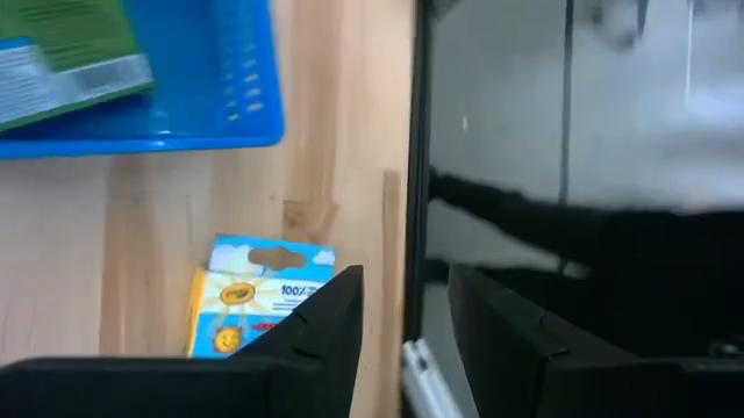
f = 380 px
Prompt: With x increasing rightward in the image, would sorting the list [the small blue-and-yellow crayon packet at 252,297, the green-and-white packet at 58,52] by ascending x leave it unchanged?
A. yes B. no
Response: B.

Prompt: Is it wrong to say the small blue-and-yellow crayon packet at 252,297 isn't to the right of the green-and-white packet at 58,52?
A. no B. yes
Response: B.

